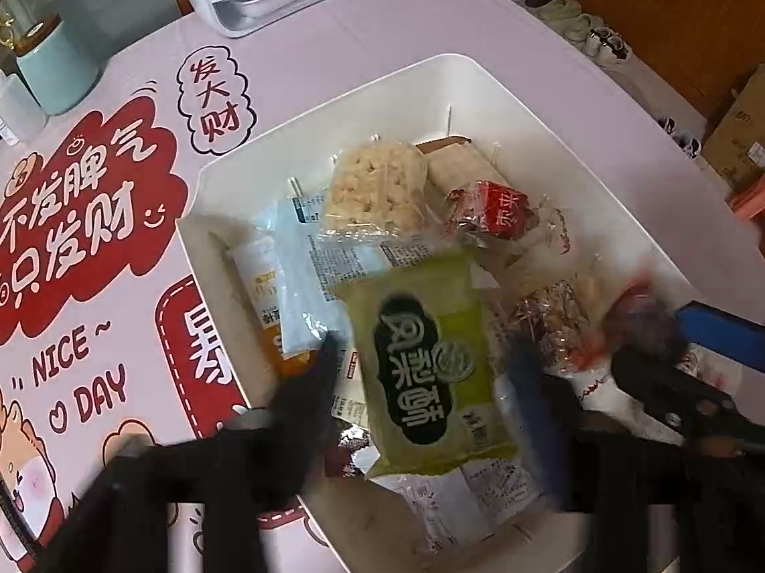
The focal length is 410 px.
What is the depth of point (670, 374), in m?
0.117
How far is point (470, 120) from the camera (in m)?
0.339
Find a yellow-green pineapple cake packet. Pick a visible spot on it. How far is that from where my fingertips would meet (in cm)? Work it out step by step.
Where the fingertips would meet: at (419, 346), depth ≈ 13.1 cm
Yellow-green pineapple cake packet: at (416, 318), depth ≈ 11.4 cm
Ahead = object depth - fingertip depth = 11.4 - 13.1 = -1.7 cm
Right of the fingertips ≈ -0.1 cm
Down from the fingertips ≈ -1.3 cm
Distance = sqrt(ahead^2 + right^2 + down^2) = sqrt((-1.7)^2 + (-0.1)^2 + (-1.3)^2) = 2.1 cm
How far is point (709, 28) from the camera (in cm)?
115.7
